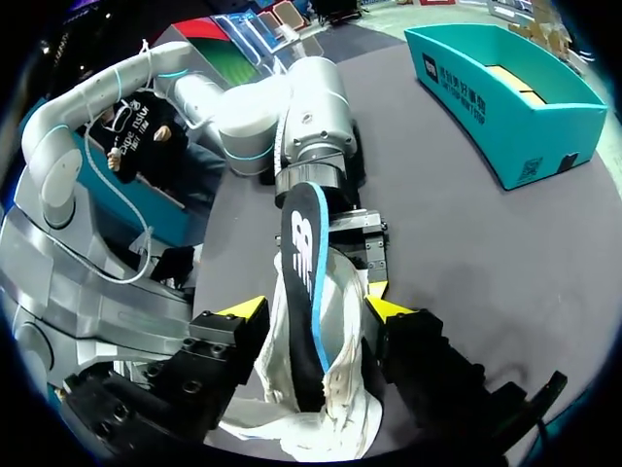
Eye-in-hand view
The camera sees point x=479, y=318 at a depth of 15.4 centimetres.
The depth of point x=189, y=232 is 235.2 centimetres.
Point x=332, y=49 appears at a camera distance of 330.3 centimetres.
Going straight from point x=479, y=318 to point x=371, y=268 covers 14.4 centimetres.
Along the camera's viewing axis, point x=250, y=155 is 31.9 centimetres out.
The distance separating point x=232, y=225 and point x=189, y=232 is roughly 242.8 centimetres.
The camera is separated from point x=271, y=160 by 36.5 centimetres.
